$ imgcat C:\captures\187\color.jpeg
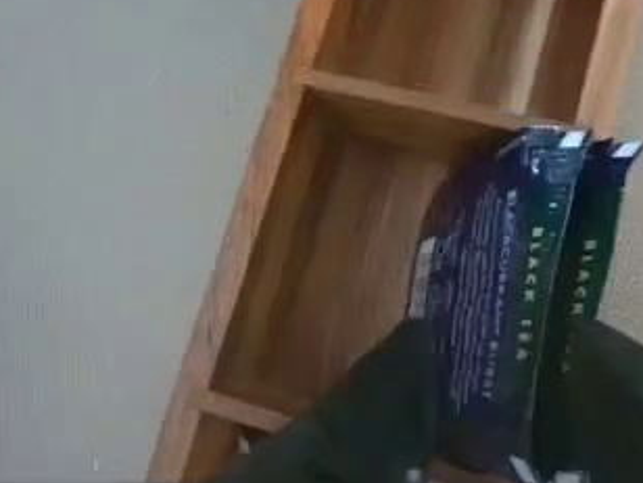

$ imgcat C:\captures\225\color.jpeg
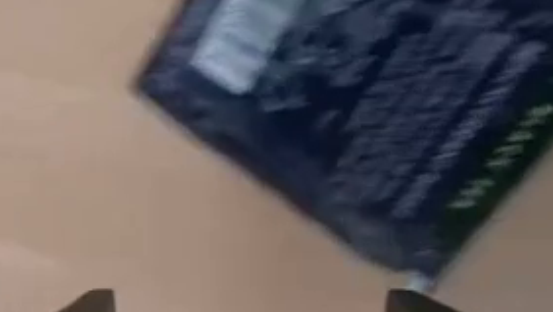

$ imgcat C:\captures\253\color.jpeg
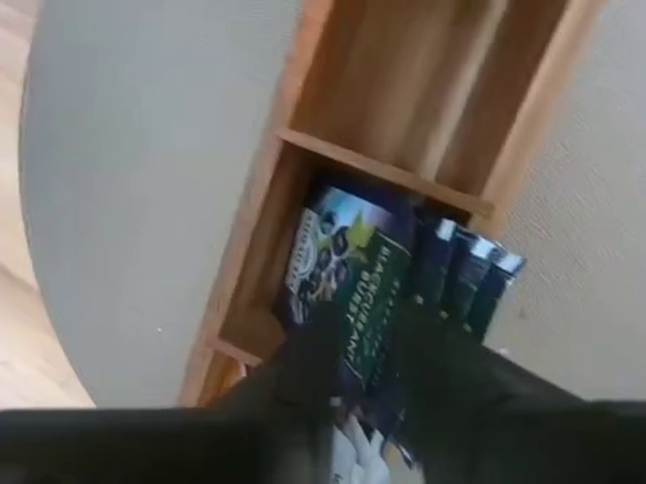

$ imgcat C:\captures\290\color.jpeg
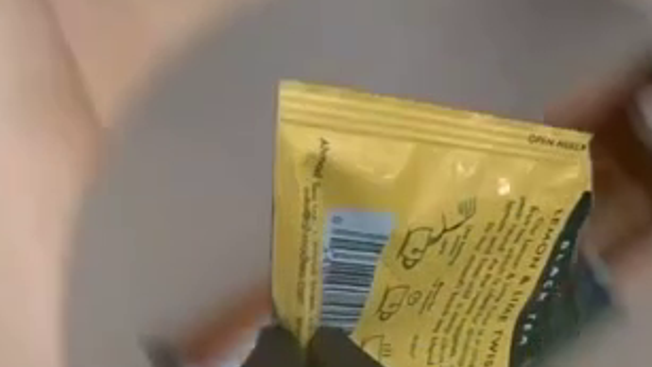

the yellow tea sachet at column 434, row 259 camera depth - 12.2 cm
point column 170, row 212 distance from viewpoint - 31.9 cm
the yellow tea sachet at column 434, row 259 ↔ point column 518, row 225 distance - 1.7 cm
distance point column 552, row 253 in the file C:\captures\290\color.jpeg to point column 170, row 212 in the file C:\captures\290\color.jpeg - 22.0 cm
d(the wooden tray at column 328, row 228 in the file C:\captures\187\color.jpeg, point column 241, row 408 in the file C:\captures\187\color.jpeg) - 6.0 cm
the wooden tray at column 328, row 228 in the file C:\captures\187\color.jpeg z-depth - 19.4 cm
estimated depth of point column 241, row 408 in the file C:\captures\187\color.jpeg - 15.4 cm
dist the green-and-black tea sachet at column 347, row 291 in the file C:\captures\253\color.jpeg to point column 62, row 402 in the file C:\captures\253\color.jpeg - 19.8 cm
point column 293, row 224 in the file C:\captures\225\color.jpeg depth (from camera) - 14.3 cm
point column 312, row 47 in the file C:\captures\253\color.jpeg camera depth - 13.5 cm
